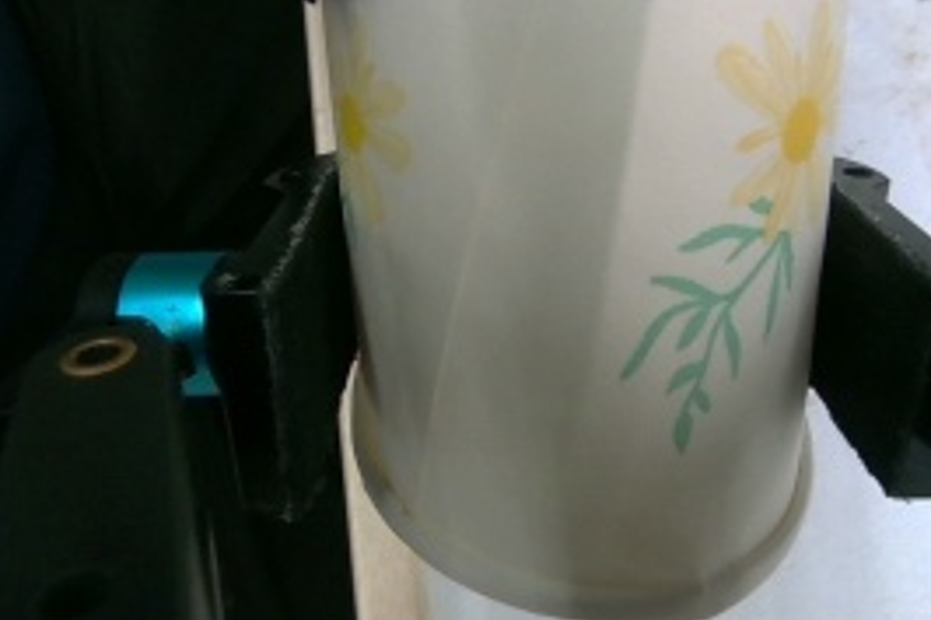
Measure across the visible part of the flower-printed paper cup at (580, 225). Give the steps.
Real size ~ 5.4 cm
Edge pixels: (351, 225), (824, 225)
Apparent size = 824 - 351 = 473 px
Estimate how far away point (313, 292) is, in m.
0.088
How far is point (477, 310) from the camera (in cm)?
8.2
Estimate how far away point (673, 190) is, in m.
0.076
